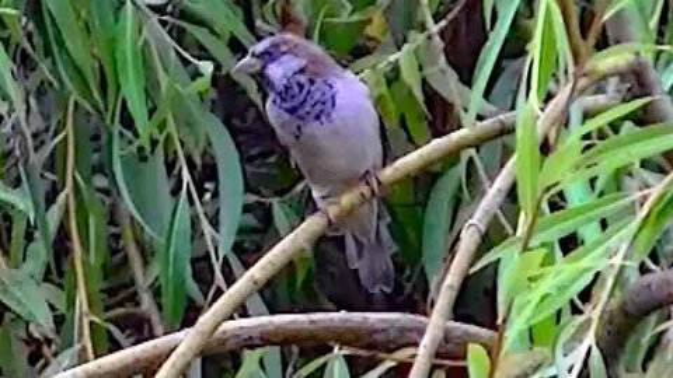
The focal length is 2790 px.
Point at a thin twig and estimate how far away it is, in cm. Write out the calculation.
Pixel: (77, 238)
Opposite edges: (69, 101), (89, 359)
Apparent size = √((89 - 69)² + (359 - 101)²) = 259 px
Physical size ≈ 13.4 cm
Distance from the camera = focal length × physical size / apparent size = 2790 × 13.4 / 259 = 144.3 cm
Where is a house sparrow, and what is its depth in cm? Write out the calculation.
Pixel: (327, 140)
Opposite edges: (282, 34), (391, 289)
Apparent size = √((391 - 282)² + (289 - 34)²) = 277 px
Physical size ≈ 15.7 cm
Distance from the camera = focal length × physical size / apparent size = 2790 × 15.7 / 277 = 158.1 cm
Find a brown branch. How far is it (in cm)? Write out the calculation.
Pixel: (138, 270)
Opposite edges: (117, 202), (157, 335)
Apparent size = √((157 - 117)² + (335 - 202)²) = 139 px
Physical size ≈ 7.8 cm
Distance from the camera = focal length × physical size / apparent size = 2790 × 7.8 / 139 = 156.6 cm
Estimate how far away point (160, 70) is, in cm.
141.2
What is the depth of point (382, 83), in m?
1.468
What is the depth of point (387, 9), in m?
1.530
